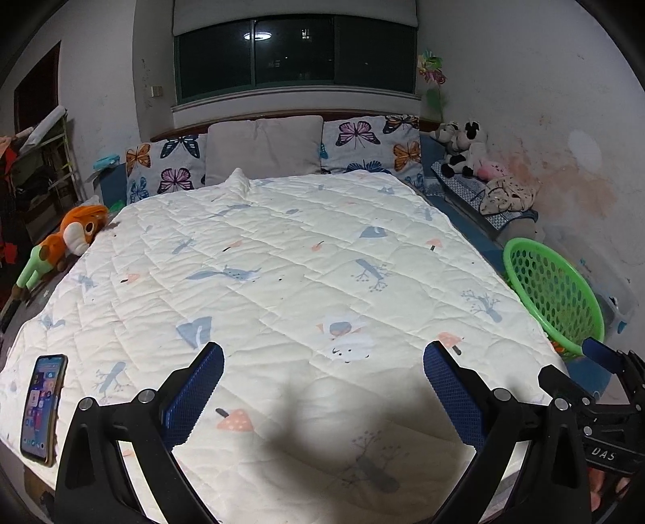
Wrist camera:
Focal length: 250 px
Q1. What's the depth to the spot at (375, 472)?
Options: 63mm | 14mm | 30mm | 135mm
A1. 135mm

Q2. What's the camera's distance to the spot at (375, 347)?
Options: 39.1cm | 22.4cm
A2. 22.4cm

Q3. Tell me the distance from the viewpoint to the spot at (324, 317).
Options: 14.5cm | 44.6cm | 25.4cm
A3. 25.4cm

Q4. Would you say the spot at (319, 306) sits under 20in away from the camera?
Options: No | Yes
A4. Yes

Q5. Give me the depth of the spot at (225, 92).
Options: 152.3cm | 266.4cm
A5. 152.3cm

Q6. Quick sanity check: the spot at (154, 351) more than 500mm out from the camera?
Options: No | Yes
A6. No

